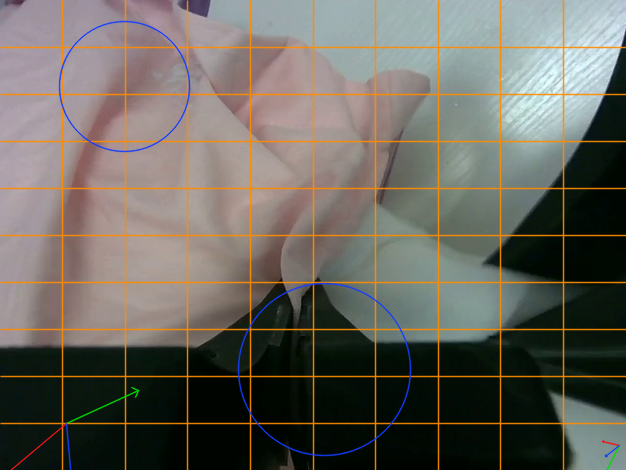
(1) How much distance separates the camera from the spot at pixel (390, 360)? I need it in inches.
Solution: 1.3 inches
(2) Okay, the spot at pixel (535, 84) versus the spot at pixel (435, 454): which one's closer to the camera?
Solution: The spot at pixel (435, 454)
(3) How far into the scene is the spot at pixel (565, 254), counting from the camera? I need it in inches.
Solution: 4.7 inches
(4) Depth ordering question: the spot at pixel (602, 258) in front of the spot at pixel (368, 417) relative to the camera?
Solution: No
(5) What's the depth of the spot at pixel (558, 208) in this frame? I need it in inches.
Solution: 4.4 inches
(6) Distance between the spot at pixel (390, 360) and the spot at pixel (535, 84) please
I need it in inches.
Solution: 10.2 inches
